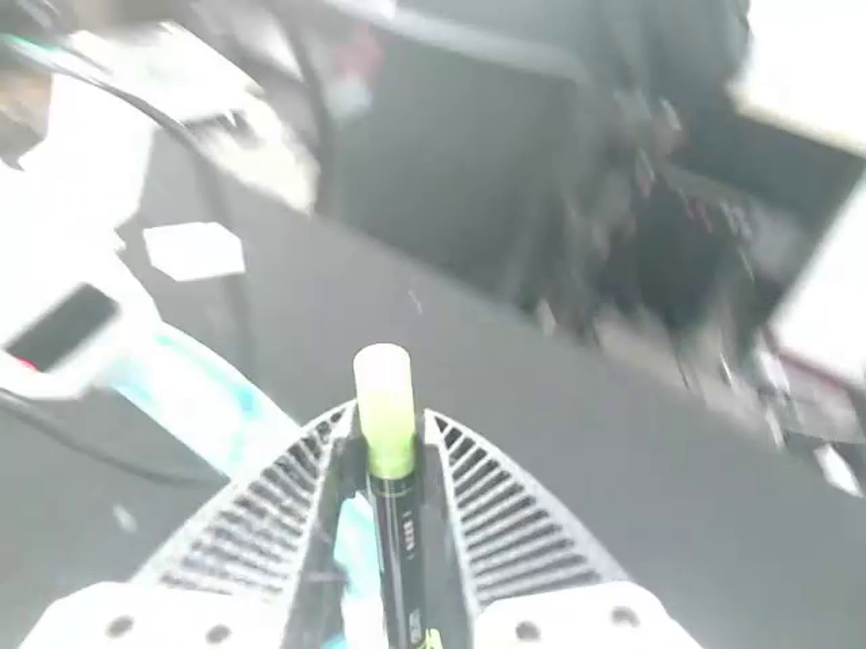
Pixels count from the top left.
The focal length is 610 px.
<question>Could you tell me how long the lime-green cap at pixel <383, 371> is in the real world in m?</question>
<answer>0.028m</answer>
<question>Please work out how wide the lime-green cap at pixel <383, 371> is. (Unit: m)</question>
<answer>0.011m</answer>
